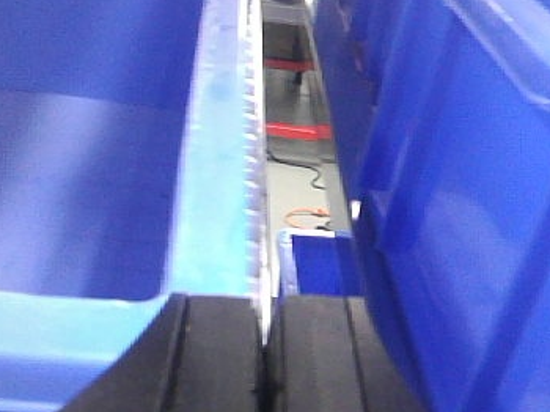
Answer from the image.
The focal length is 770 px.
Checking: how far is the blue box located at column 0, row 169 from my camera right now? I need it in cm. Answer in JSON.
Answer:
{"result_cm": 47.9}
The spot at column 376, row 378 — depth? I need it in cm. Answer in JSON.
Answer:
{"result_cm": 9.4}
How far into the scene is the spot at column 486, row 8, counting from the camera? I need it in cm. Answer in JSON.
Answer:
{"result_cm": 29.9}
